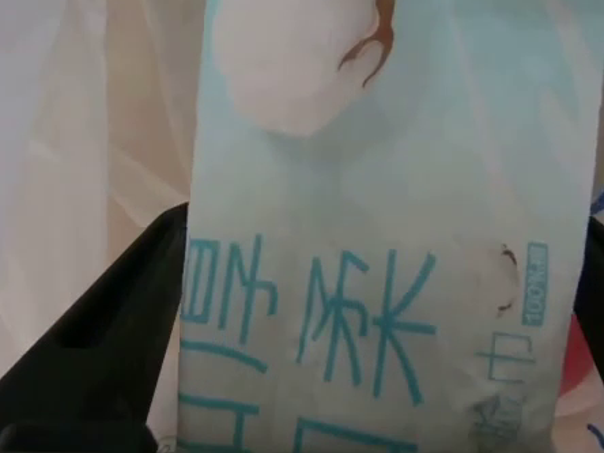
how far away is point (6, 237) from the camera in this shot
Measure in cm.
Answer:
About 20.7 centimeters.
what is distance of point (11, 170) to the camera
Measure in cm.
Answer:
About 21.2 centimeters.
What's the range from the camera to point (117, 89)? Measure in cm.
Answer:
About 20.0 centimeters.
Guess how far point (131, 120) is from the lens. Measure in cm.
Answer:
About 19.6 centimeters.
How far off is point (117, 157) from whoever took this picture? Measure in cm.
Answer:
About 19.5 centimeters.
